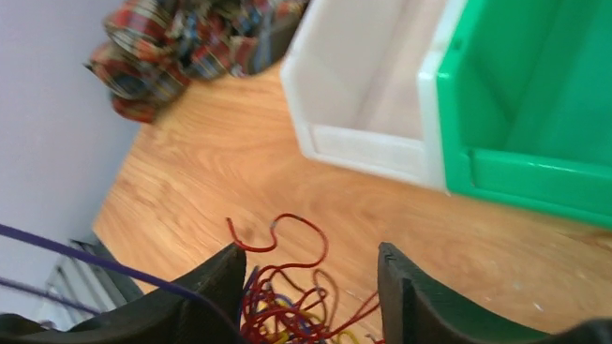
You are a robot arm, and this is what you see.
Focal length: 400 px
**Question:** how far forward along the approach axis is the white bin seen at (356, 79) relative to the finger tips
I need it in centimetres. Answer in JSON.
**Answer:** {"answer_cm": 19.0}

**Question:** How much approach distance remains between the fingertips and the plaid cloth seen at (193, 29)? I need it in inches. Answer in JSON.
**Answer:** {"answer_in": 14.6}

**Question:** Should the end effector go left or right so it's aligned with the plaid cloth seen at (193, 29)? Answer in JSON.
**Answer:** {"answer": "left"}

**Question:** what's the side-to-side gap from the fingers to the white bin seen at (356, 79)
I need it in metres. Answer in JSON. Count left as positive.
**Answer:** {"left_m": -0.026}

